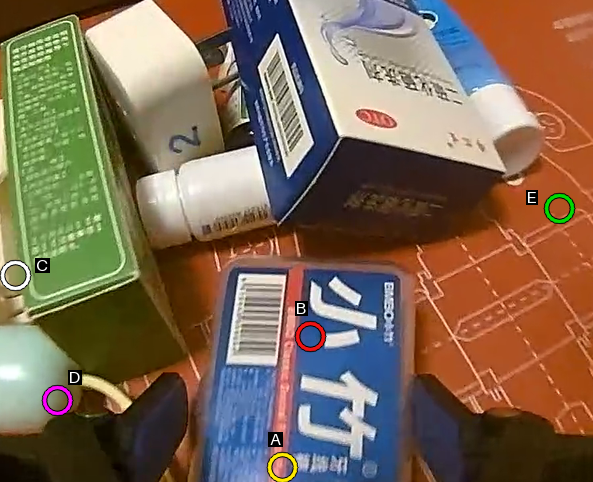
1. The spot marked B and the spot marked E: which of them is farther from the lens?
spot marked E
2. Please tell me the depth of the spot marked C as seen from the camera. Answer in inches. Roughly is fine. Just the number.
7
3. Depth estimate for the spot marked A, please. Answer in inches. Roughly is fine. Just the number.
5
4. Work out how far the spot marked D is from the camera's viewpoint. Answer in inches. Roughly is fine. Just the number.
6
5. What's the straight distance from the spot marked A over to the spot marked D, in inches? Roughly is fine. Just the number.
3
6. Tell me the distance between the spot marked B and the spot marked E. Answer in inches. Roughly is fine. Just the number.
5
